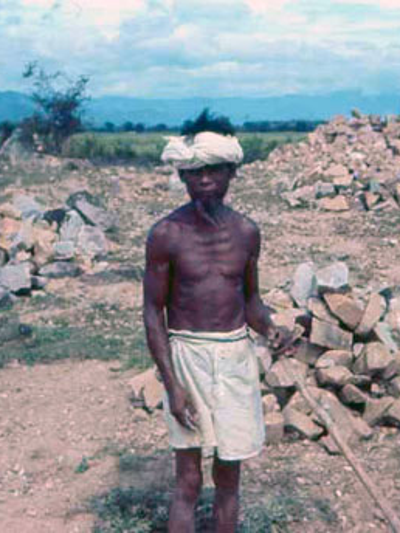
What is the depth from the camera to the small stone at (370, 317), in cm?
546.1
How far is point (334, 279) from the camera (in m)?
5.520
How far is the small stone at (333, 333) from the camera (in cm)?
538.3
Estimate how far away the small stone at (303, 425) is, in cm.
503.5
